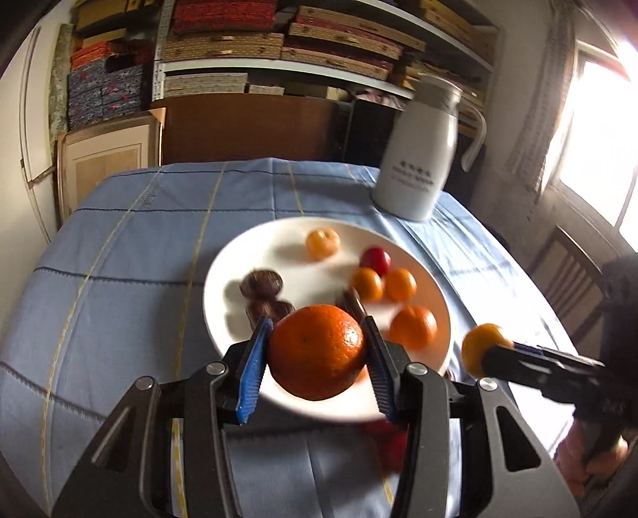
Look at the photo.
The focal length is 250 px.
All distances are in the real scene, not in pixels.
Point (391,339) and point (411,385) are 15.8 cm apart.
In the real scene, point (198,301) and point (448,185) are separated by 146.8 cm, point to point.
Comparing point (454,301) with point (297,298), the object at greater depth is point (454,301).
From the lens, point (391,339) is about 22.0 cm away.
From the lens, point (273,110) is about 95.0 cm away.
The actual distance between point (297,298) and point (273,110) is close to 101.5 cm.
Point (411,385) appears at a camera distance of 7.2 cm.
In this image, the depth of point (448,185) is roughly 126.6 cm.
